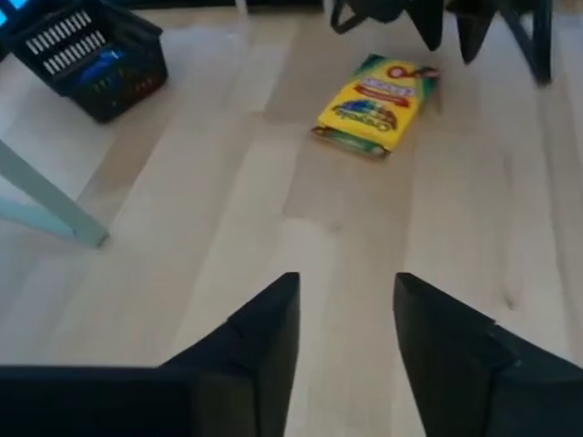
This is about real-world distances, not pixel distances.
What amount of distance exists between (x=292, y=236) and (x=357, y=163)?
82 millimetres

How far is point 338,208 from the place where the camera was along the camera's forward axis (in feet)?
0.964

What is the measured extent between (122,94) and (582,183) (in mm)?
408

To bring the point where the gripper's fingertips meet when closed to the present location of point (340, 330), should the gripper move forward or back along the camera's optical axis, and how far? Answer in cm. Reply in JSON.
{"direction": "forward", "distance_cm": 13.3}

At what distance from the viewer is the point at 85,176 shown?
14.43 inches

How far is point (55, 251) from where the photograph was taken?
1.057 feet

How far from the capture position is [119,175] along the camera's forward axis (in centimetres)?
35.9

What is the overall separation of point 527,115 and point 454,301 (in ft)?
0.959

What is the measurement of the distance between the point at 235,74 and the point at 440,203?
0.834 feet

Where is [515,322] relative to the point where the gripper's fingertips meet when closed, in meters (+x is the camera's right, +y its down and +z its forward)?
(0.117, 0.041, 0.115)

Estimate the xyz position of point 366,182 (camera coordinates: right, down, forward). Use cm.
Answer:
(5.8, -2.8, 30.2)

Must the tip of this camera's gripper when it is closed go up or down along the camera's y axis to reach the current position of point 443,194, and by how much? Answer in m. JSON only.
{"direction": "up", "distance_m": 0.037}

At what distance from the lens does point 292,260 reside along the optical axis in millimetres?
277

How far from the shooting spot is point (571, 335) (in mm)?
214

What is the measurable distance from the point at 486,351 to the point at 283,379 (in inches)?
1.52

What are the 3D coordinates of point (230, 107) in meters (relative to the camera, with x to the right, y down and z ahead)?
(-0.059, -0.107, 0.384)

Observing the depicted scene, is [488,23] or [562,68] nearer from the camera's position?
[488,23]

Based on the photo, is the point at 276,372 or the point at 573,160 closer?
the point at 276,372

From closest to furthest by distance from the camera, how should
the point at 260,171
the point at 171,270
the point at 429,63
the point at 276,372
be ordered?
1. the point at 276,372
2. the point at 171,270
3. the point at 260,171
4. the point at 429,63

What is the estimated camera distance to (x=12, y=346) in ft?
0.920

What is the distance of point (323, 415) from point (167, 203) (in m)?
0.205

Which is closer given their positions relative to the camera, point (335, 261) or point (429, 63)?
point (335, 261)

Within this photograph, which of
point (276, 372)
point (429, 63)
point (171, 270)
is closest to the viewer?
point (276, 372)

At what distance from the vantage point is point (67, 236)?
0.328 metres

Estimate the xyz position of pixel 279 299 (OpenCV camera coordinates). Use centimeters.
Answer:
(-0.2, 1.8, 8.6)

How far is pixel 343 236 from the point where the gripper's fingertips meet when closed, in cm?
17.2

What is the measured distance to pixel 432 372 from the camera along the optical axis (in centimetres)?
7.8
